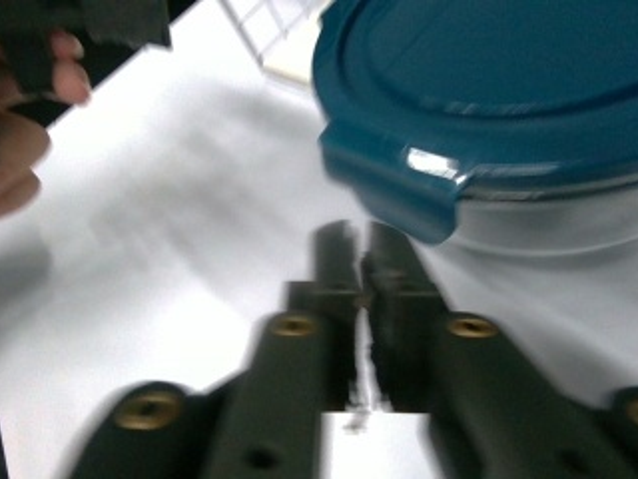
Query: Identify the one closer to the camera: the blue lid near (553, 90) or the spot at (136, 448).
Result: The spot at (136, 448) is closer.
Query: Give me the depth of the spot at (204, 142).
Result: Roughly 0.310 metres from the viewpoint.
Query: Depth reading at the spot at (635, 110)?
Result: Estimated at 0.105 metres.
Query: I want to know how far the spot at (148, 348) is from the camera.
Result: 0.225 metres from the camera.
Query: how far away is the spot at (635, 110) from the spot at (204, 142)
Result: Looks like 0.262 metres.
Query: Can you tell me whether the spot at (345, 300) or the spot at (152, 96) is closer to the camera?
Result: I'd say the spot at (345, 300).
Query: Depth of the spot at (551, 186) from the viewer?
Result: The camera is 0.109 metres from the spot at (551, 186).
